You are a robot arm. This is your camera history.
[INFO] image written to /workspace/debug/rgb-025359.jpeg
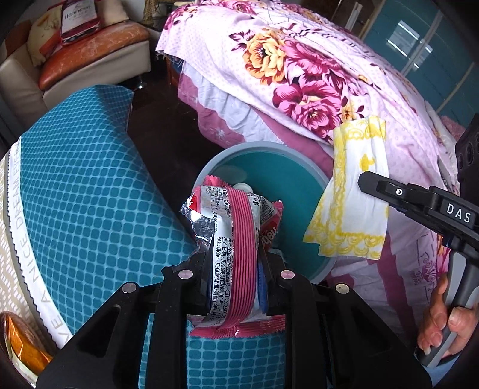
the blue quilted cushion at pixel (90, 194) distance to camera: 15.5 centimetres
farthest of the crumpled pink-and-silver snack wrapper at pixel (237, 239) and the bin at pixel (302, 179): the bin
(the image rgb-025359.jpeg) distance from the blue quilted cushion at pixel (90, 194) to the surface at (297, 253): 37.2 centimetres
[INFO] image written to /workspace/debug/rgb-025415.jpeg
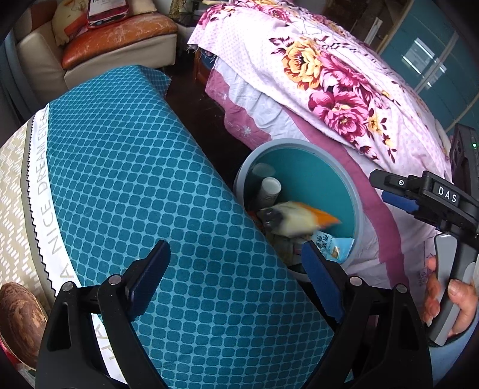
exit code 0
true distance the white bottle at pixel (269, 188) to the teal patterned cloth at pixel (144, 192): 27.0 centimetres
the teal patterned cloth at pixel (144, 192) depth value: 16.2 centimetres
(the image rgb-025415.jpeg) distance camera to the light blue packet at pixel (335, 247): 25.5 centimetres
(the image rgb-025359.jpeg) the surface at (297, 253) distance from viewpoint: 35.8 centimetres
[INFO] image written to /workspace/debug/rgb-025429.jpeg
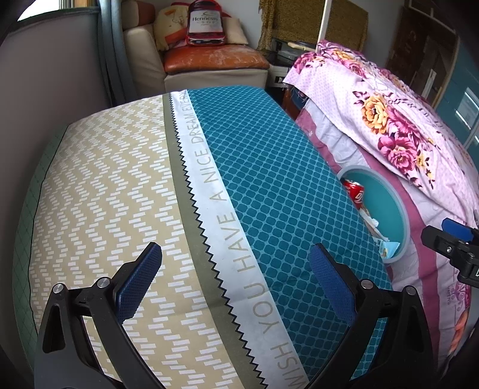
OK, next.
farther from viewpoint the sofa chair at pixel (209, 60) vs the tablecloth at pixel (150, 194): the sofa chair
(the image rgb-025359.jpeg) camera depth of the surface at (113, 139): 18.5 centimetres
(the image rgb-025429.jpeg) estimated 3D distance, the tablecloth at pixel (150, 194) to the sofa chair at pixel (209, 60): 99.9 centimetres
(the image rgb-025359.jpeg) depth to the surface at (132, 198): 16.2 centimetres
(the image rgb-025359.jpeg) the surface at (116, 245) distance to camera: 14.3 centimetres
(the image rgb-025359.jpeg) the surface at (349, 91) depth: 22.6 centimetres
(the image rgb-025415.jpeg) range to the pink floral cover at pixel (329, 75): 26.7 centimetres
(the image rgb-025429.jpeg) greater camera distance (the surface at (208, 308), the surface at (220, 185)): the surface at (220, 185)
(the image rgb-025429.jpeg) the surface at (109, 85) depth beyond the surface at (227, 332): 59.3 centimetres
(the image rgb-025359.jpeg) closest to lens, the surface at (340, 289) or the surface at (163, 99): the surface at (340, 289)
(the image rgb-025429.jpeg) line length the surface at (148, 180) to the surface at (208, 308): 17.6 centimetres
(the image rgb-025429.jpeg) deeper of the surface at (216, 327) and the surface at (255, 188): the surface at (255, 188)
